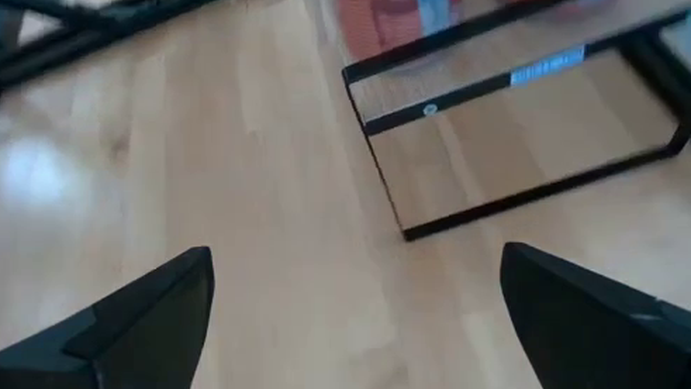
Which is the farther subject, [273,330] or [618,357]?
[273,330]

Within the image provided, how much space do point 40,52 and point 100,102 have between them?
0.173 meters

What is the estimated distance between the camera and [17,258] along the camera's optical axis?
0.461m

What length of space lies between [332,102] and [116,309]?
39.8 cm

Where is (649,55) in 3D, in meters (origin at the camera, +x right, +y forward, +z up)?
(0.235, 0.371, 0.108)

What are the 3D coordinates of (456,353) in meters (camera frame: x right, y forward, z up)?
(0.073, 0.311, -0.106)

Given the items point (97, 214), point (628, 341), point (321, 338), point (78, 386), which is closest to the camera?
point (78, 386)

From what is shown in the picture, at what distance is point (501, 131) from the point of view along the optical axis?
0.386 meters

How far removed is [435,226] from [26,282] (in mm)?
407

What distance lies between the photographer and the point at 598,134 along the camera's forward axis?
362 mm

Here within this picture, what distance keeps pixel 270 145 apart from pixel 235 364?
20.4cm

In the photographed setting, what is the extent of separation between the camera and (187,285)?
86 millimetres

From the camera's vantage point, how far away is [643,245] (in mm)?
314

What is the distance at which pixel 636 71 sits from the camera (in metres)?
0.380

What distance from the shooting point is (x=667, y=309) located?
78 millimetres

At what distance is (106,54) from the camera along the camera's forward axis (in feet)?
2.002

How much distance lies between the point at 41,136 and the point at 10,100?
127 millimetres

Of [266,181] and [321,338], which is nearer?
[321,338]

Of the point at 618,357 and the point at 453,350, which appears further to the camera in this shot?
the point at 453,350

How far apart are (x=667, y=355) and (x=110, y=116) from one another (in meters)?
0.588

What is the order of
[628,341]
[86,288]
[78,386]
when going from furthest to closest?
[86,288]
[628,341]
[78,386]

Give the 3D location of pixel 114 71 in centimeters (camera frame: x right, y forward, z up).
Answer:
(-30.6, 58.5, 16.3)

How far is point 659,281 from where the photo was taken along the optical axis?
0.302 metres
